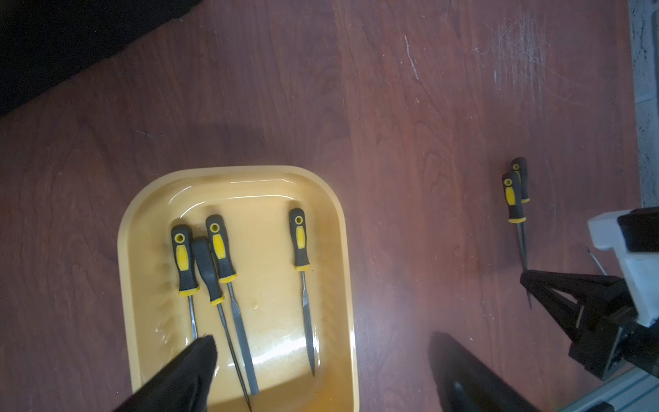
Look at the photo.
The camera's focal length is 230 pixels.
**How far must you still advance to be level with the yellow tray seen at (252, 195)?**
~6.3 in

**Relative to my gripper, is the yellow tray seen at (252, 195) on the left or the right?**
Left

